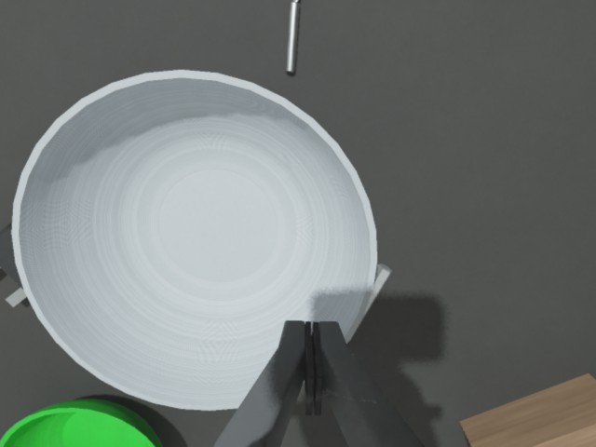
Question: Which is nearer in depth, the block @ (x=556, y=419) or the point at (x=39, y=178)?
a. the block @ (x=556, y=419)
b. the point at (x=39, y=178)
Answer: b. the point at (x=39, y=178)

Question: Which is nearer in depth, the point at (x=112, y=229) or the point at (x=521, y=369)?
a. the point at (x=521, y=369)
b. the point at (x=112, y=229)
Answer: b. the point at (x=112, y=229)

Question: Could you estimate how far the bowl @ (x=189, y=234) is from the camera?
a. 48 cm
b. 25 cm
Answer: b. 25 cm

Question: What's the distance to the point at (x=524, y=151) from the camera position?
a. 24 cm
b. 14 cm
Answer: a. 24 cm

Question: what is distance of the point at (x=158, y=349) to the camera
a. 66 cm
b. 40 cm
c. 24 cm
Answer: c. 24 cm

Question: What depth would a depth sensor at the camera report for the point at (x=494, y=446)?
a. 8 cm
b. 14 cm
c. 49 cm
d. 26 cm
Answer: d. 26 cm

Question: I need the actual distance from the block @ (x=556, y=419) to the bowl @ (x=189, y=234), not the on-screen one.
a. 25 cm
b. 12 cm
Answer: a. 25 cm

